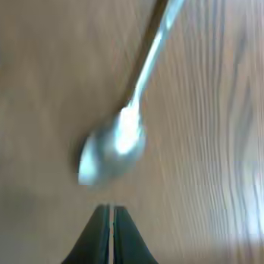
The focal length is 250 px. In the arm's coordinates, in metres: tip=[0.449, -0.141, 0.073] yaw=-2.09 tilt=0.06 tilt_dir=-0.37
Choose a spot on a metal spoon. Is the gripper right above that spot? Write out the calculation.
Metal spoon: at (111, 146)
Going straight down, the gripper lands at: (110, 135)
Error right in the image: about 0.001 m
Error up in the image: about -0.008 m
Image right, in the arm's axes = (cos(yaw), sin(yaw)) = (cos(-2.09), sin(-2.09)) = (-0.496, -0.868)
Image up, in the arm's axes = (-sin(yaw), cos(yaw)) = (0.868, -0.496)
Move = error right * image right + error up * image up = 0.001 * (-0.496, -0.868) + (-0.008) * (0.868, -0.496) = (-0.007, 0.003) m
Goal = tip + move = (0.449, -0.141) + (-0.007, 0.003) = (0.442, -0.138) m
Length of the move = sqrt((-0.007)^2 + 0.003^2) = 0.008 m
Lined up (within 0.02 m)? 0.008 < 0.02, so yes
